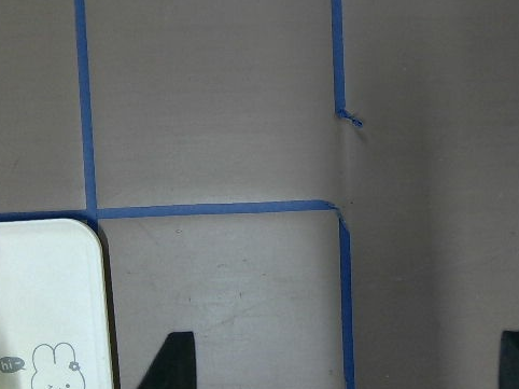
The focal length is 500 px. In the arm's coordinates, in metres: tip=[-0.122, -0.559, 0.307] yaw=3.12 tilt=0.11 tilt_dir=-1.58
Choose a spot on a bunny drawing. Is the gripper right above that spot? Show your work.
Bunny drawing: pixel (58, 386)
Where the gripper would land: (330, 222)
Error right in the image: about -0.268 m
Error up in the image: about -0.157 m
Image right, in the arm's axes = (cos(yaw), sin(yaw)) = (cos(3.12), sin(3.12)) = (-1.000, 0.022)
Image up, in the arm's axes = (-sin(yaw), cos(yaw)) = (-0.022, -1.000)
Move = error right * image right + error up * image up = -0.268 * (-1.000, 0.022) + (-0.157) * (-0.022, -1.000) = (0.271, 0.151) m
New position = tip + move = (-0.122, -0.559) + (0.271, 0.151) = (0.149, -0.408) m
Length of the move = sqrt(0.271^2 + 0.151^2) = 0.310 m
Lined up (within 0.02 m)? 0.310 >= 0.02, so no
